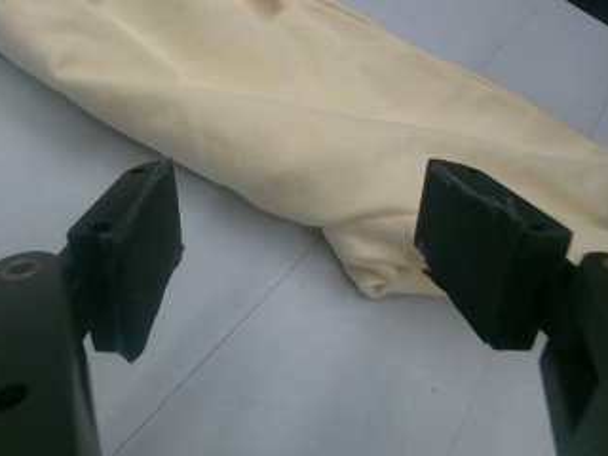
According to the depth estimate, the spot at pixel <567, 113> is 13 inches from the camera.
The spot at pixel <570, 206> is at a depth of 8 inches.
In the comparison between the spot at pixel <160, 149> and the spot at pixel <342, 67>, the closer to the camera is the spot at pixel <160, 149>.
